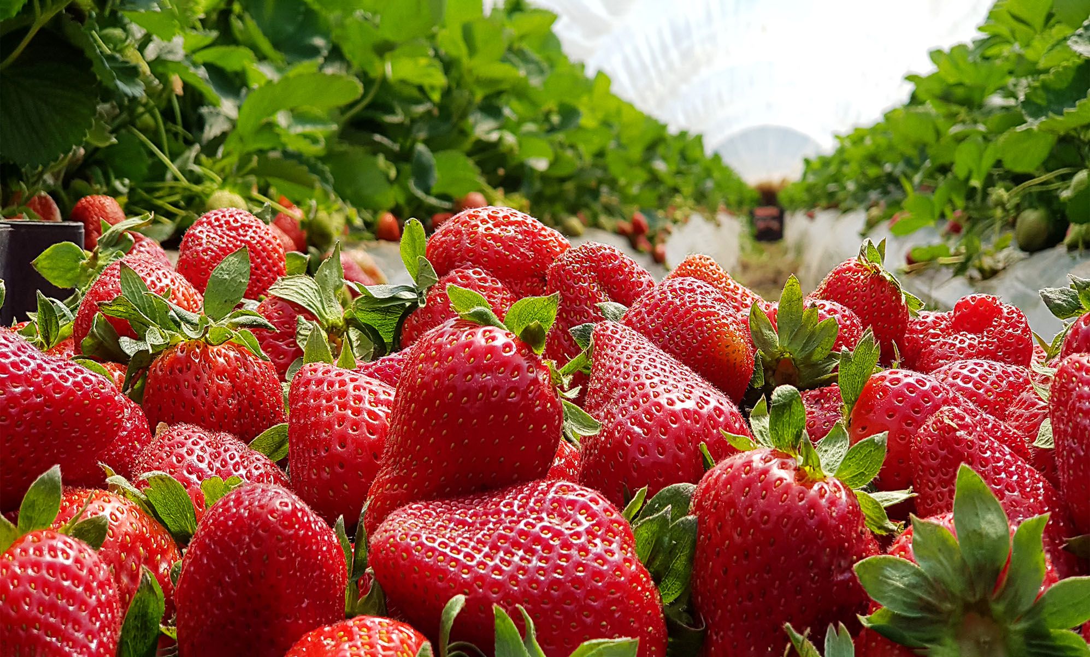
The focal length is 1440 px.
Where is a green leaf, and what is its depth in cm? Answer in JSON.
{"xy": [980, 530], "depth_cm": 23.0}
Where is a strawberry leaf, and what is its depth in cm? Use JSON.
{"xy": [227, 284], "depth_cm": 34.0}
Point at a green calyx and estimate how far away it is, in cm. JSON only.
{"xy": [825, 453], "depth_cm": 26.3}
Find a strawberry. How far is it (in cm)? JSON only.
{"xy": [470, 408], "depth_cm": 26.0}
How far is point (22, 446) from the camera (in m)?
0.272
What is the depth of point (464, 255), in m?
0.356
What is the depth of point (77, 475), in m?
0.288
